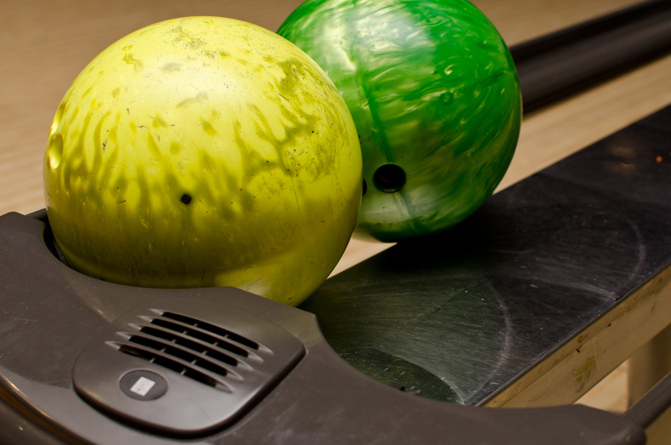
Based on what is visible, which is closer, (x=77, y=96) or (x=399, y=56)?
(x=77, y=96)

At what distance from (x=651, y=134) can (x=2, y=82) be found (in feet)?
7.70

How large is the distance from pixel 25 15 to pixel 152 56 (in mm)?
3418

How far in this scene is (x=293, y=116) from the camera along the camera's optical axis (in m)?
0.55

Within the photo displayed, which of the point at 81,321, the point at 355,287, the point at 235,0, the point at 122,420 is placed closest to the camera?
the point at 122,420

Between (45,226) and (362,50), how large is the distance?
305 millimetres

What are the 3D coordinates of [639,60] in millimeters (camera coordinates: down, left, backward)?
(-269, -507, -1288)

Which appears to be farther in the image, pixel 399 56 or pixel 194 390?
pixel 399 56

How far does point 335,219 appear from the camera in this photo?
596 millimetres

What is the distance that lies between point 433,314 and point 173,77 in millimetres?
330

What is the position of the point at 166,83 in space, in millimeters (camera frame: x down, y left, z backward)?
(-94, 115, -529)

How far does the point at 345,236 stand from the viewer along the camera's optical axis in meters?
0.63

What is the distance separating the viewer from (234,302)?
54 centimetres

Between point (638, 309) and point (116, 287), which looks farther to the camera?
point (638, 309)

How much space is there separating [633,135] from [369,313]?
1.97ft

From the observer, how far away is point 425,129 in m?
0.68

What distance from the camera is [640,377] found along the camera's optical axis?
127 centimetres

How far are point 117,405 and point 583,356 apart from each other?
1.43ft

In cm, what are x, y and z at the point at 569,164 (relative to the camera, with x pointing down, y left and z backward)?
(-8, -31, -103)

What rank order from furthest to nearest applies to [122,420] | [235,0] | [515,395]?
1. [235,0]
2. [515,395]
3. [122,420]

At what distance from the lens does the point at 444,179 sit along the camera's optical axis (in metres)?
0.71

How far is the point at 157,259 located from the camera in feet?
1.81

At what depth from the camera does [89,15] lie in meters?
3.57
